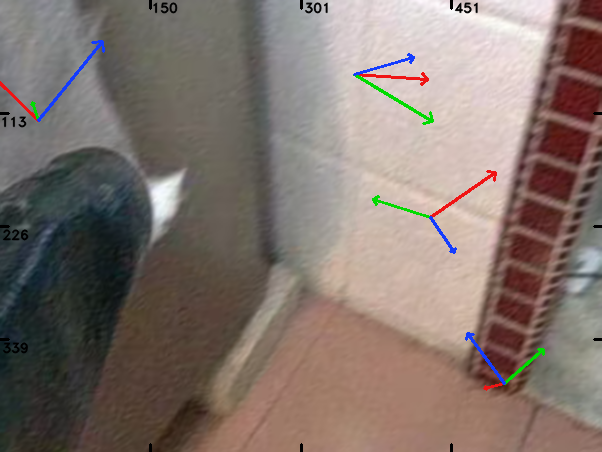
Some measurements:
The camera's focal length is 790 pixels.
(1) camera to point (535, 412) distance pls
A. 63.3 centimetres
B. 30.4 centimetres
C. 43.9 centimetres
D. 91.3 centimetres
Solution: D
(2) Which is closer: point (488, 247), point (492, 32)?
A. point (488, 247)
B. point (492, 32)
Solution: B
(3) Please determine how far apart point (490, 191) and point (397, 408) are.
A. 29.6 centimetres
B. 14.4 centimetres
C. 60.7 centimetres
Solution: A
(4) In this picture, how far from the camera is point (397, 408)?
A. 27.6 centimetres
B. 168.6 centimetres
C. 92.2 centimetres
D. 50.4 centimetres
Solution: C
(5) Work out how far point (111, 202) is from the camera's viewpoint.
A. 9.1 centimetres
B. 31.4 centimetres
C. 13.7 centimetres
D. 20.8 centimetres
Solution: A
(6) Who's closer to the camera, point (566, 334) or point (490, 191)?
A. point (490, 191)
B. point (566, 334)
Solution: A
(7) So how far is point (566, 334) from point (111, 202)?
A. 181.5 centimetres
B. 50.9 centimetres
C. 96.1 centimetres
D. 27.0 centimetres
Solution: C
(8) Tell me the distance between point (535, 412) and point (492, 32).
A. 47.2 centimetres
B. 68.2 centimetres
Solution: A
